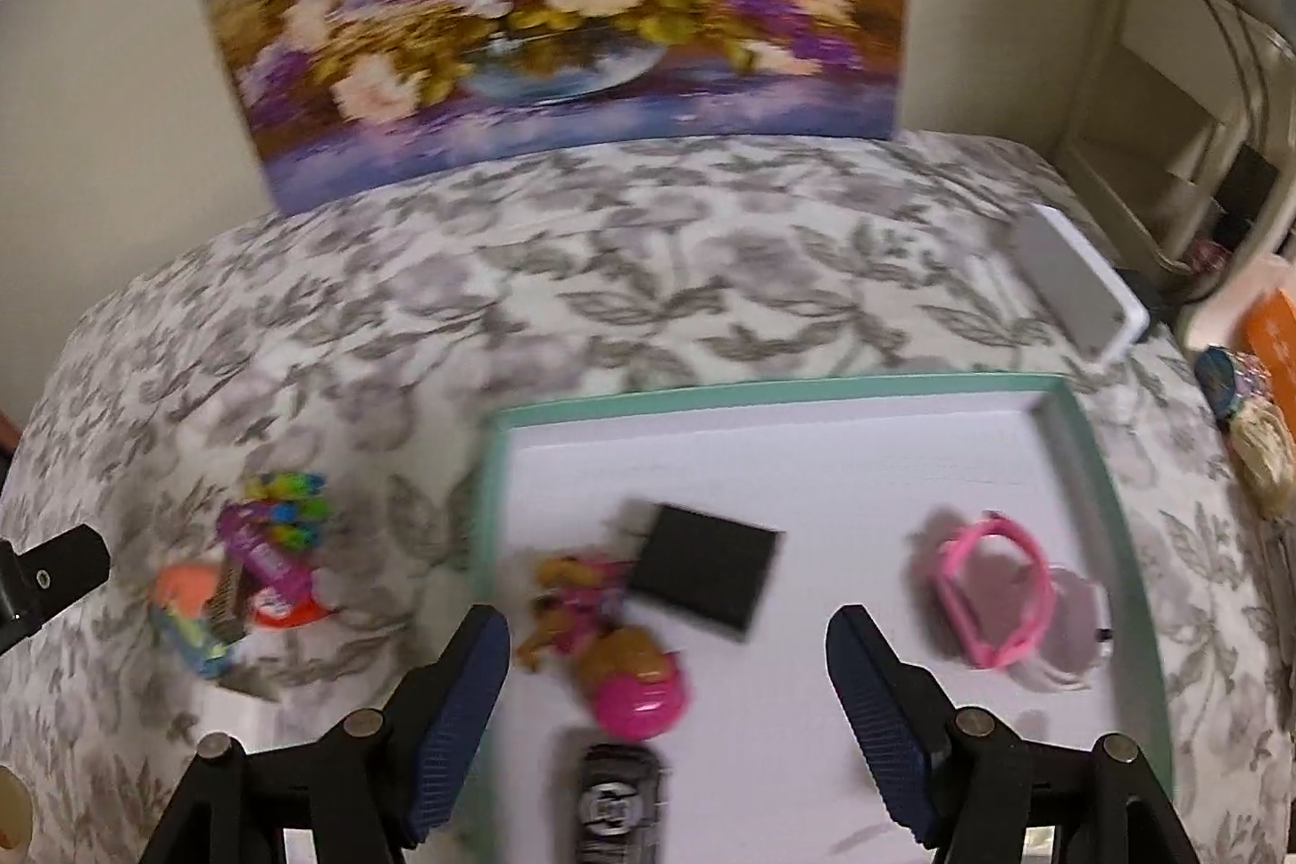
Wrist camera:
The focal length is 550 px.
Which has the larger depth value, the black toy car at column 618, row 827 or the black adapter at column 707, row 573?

The black adapter.

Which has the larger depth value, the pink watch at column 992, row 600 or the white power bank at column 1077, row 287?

The white power bank.

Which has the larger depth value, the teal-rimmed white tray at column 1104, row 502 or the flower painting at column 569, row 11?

The flower painting.

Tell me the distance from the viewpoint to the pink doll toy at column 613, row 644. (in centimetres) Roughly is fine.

Around 18 centimetres.

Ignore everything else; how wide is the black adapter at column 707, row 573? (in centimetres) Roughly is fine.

Around 5 centimetres.

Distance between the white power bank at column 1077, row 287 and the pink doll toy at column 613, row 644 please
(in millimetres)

Around 338 millimetres.

